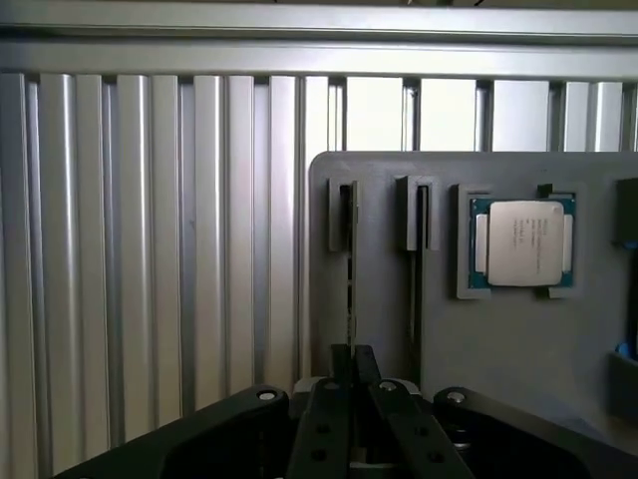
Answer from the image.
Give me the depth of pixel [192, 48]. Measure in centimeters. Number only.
20.6
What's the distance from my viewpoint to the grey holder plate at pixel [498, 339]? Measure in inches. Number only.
8.2
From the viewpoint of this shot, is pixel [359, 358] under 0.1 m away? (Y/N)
N.
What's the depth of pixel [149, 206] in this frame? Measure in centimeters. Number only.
21.0
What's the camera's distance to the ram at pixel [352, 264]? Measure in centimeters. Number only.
20.0
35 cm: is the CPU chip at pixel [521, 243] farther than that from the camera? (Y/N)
N.
